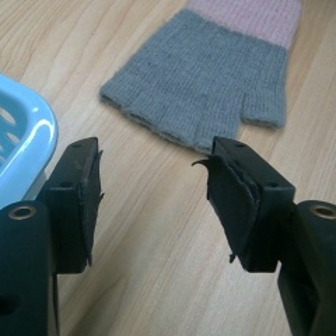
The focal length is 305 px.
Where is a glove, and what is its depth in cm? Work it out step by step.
Position in the image: (201, 84)
Endpoints: (112, 77), (286, 77)
Size in pixels = 286 − 112 = 174 px
True size ≈ 12.6 cm
Depth = focal length × true size / size in pixels = 305 × 12.6 / 174 = 22.1 cm
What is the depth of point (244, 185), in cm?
8.4
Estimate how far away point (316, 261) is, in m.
0.060
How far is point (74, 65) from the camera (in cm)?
20.9
